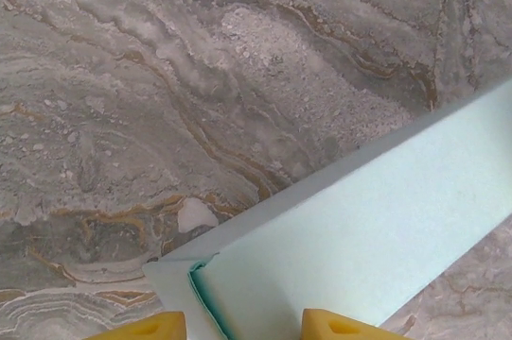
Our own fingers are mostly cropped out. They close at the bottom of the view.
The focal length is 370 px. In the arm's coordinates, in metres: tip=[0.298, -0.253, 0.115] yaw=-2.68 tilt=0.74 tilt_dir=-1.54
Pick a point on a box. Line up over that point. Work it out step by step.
Box: at (375, 220)
Spot straight below the gripper: (241, 332)
Offset right in the image ≈ 0.042 m
Offset up in the image ≈ 0.030 m
Image right, in the arm's axes = (cos(yaw), sin(yaw)) = (cos(-2.68), sin(-2.68)) = (-0.895, -0.445)
Image up, in the arm's axes = (-sin(yaw), cos(yaw)) = (0.445, -0.895)
Move = offset right · image right + offset up · image up = 0.042 · (-0.895, -0.445) + 0.030 · (0.445, -0.895) = (-0.024, -0.046) m
Goal = tip + move = (0.298, -0.253) + (-0.024, -0.046) = (0.274, -0.299) m
Length of the move = √((-0.024)² + (-0.046)²) = 0.052 m
Lined up to begin with (within 0.02 m)? 0.052 ≥ 0.02, so no
